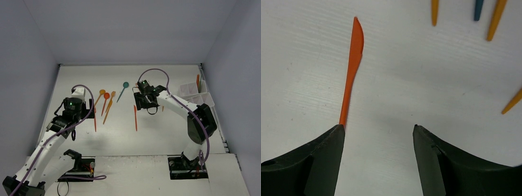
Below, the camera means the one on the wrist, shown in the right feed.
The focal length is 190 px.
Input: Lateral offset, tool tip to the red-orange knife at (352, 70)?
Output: left by 2.9 centimetres
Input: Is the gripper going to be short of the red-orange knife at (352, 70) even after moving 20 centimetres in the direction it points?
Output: no
